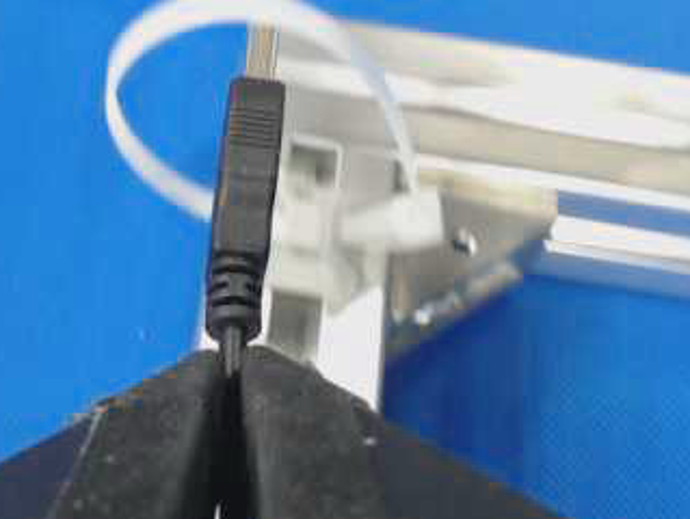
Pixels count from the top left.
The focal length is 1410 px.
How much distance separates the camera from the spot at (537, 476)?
24.4 cm
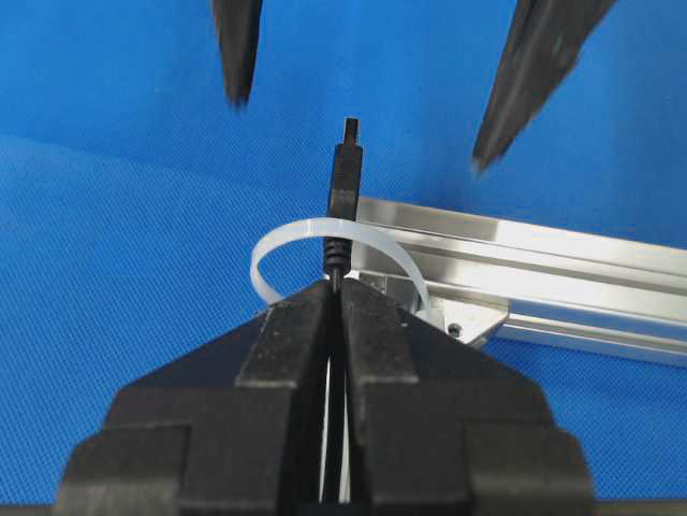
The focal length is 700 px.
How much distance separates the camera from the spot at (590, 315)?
21.2 cm
